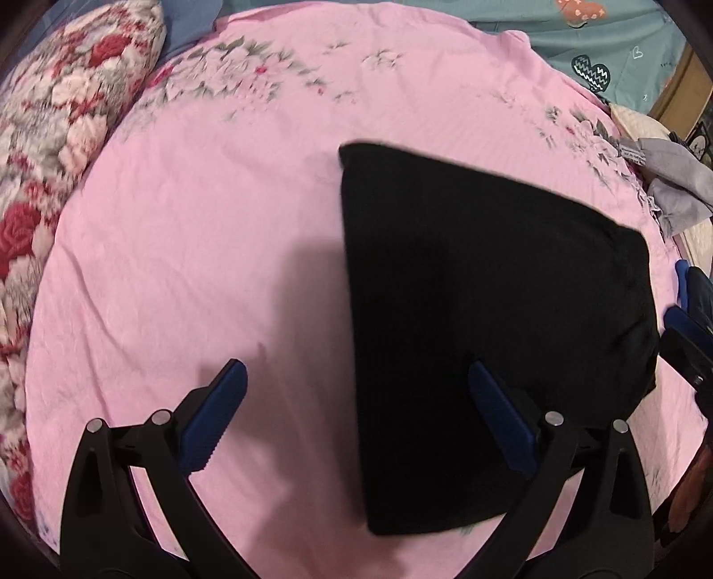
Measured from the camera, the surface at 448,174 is 7 in away.
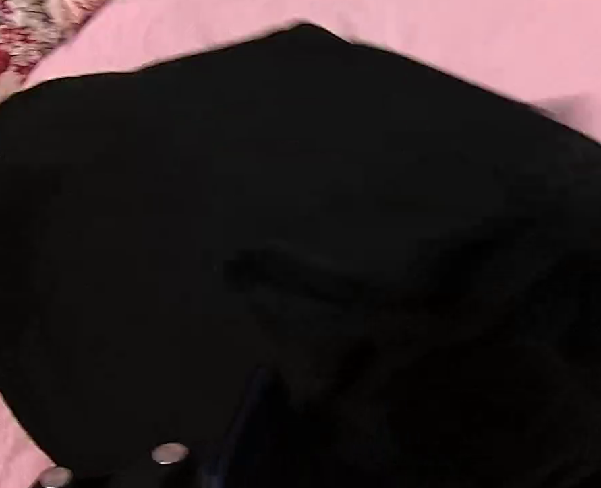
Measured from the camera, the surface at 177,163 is 7 in away.
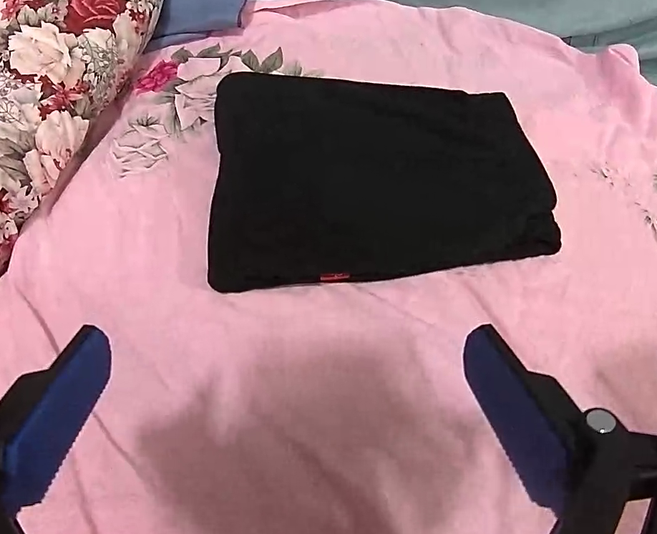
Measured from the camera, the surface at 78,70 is 13 in away.
